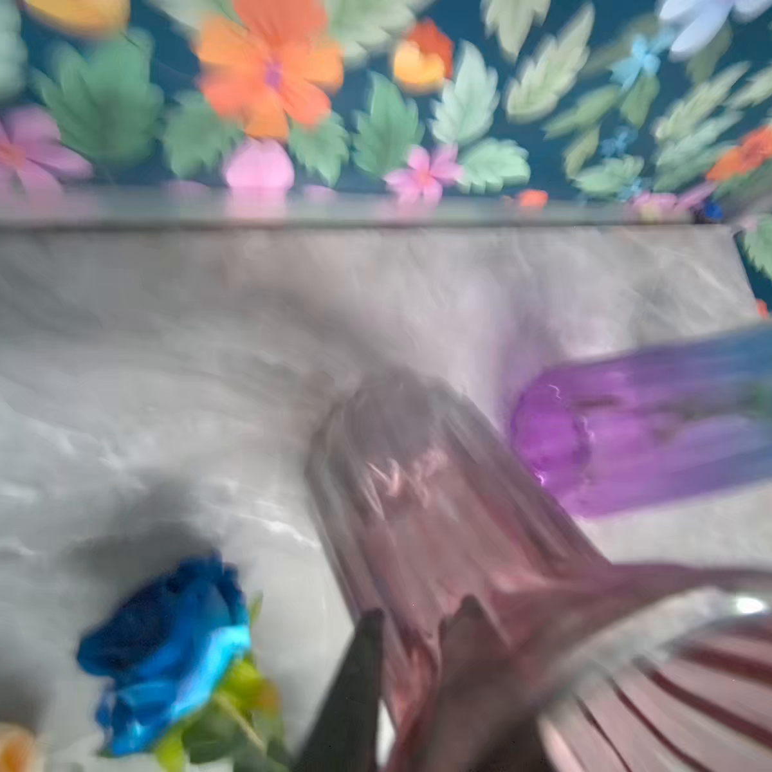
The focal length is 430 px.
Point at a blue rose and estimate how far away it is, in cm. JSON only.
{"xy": [166, 647], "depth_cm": 16.5}
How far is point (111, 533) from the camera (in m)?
0.209
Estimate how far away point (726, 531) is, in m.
0.420
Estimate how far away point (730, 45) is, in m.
0.307
